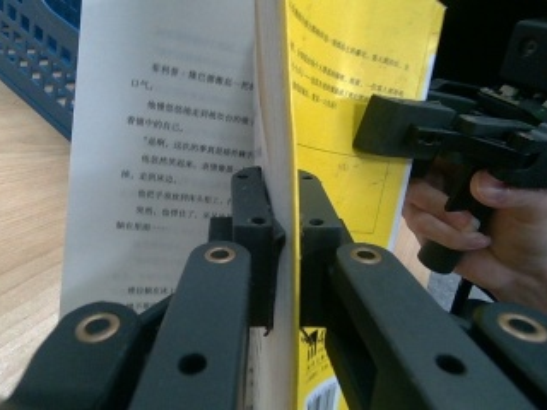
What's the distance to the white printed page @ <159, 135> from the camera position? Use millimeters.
144

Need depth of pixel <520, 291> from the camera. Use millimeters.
245

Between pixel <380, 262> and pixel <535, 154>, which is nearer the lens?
pixel <380, 262>

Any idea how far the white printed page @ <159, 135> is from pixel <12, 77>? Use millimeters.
264

